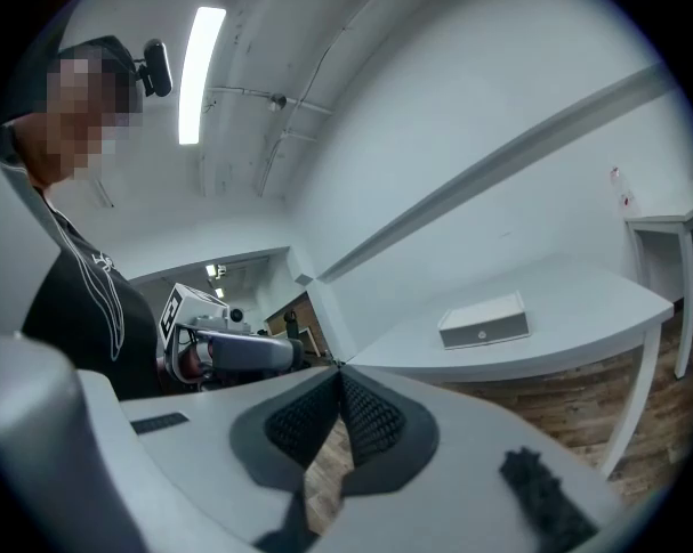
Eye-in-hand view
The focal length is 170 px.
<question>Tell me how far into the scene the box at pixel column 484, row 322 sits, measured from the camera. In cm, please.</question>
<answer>about 35.5 centimeters</answer>
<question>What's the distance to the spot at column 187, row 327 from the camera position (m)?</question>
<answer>about 0.133 meters</answer>
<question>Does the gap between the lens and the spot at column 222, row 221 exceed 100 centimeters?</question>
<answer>yep</answer>
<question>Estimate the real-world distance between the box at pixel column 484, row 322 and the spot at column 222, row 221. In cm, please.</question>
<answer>about 301.3 centimeters</answer>
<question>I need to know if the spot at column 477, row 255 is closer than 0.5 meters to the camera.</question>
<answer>nope</answer>
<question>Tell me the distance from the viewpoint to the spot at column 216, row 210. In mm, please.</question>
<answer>about 2159 millimeters</answer>
